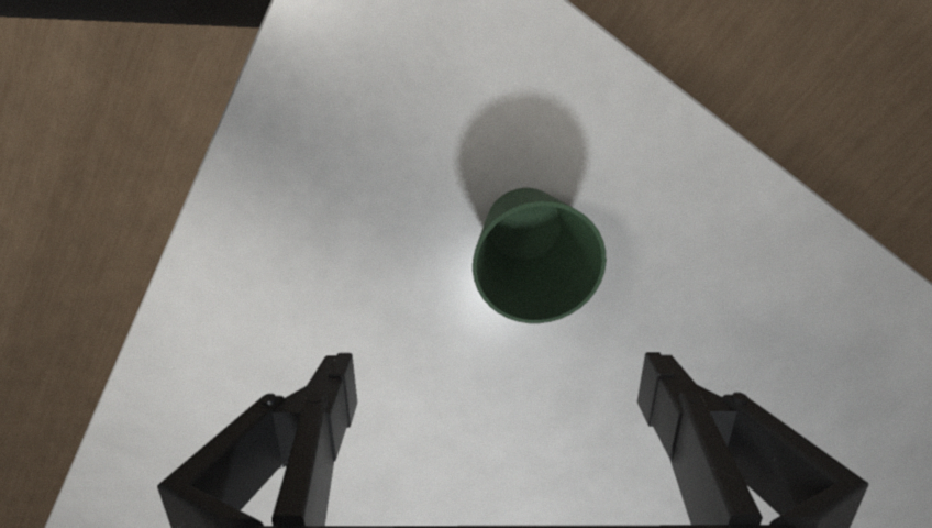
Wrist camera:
Q1. Check which is nearer my gripper tips — the cup or the spot at pixel (191, 220). Answer in a sentence.
A1. Of the cup and the spot at pixel (191, 220), the manipulator's fingertips sit nearer to the cup.

Q2. How far is the spot at pixel (557, 419) beyond where the jaws currently end, along the gripper axis? Measure in cm. Answer in a sentence.
A2. For the fingertips to be even with the spot at pixel (557, 419), the arm must advance 23.7 centimetres.

Q3. Along the hand's up/down axis, how far is the spot at pixel (399, 425) from the gripper's pointing line? Measure in cm. Answer in a sentence.
A3. The up/down move of the end effector in its own frame that lines it up with the spot at pixel (399, 425) is 23.2 centimetres down.

Q4. does the gripper need to shift right to line up with the spot at pixel (399, 425)
A4. no

Q5. What direction, left or right, puts the gripper in line with the spot at pixel (557, 419)? Answer in a sentence.
A5. To line up with the spot at pixel (557, 419), the gripper must shift right.

Q6. What's the approach-axis offset to the spot at pixel (399, 425) from the fingertips? Measure in cm. Answer in a sentence.
A6. The along-axis distance from the fingertips to the spot at pixel (399, 425) works out to 23.4 centimetres.

